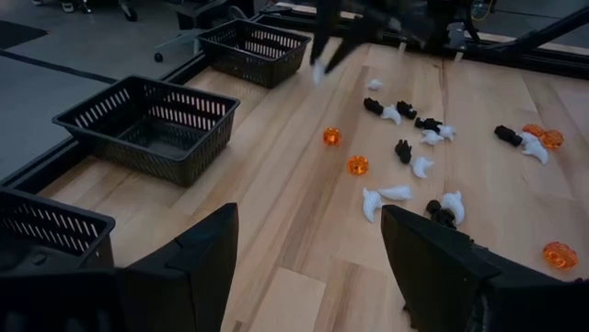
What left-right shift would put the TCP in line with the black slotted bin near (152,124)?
left 195mm
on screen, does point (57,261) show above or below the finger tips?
below
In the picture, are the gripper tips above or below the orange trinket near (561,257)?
above
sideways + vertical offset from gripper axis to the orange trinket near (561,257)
right 221mm, down 106mm
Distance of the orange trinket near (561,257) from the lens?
258mm
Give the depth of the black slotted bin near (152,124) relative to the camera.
379mm
